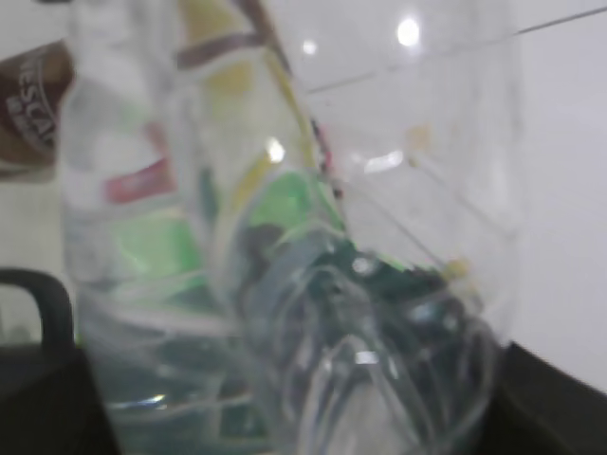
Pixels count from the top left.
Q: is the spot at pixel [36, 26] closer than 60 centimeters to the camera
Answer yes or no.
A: yes
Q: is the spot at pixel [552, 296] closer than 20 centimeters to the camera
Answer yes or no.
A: no
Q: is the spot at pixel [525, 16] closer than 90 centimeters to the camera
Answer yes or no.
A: yes
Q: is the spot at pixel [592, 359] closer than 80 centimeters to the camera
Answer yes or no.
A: yes
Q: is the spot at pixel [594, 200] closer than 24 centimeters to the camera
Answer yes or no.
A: no
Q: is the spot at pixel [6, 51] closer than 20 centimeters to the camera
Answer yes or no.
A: no
